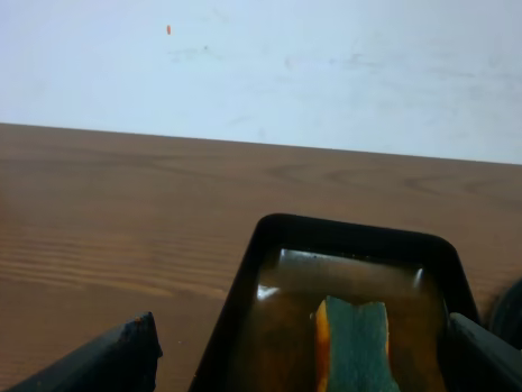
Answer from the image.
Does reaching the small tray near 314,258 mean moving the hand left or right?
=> right
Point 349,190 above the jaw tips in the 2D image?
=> yes
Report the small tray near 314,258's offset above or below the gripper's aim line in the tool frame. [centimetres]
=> down: 14.0 centimeters
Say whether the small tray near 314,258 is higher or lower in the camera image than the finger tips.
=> higher
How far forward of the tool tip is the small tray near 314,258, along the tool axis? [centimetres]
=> about 23.5 centimeters
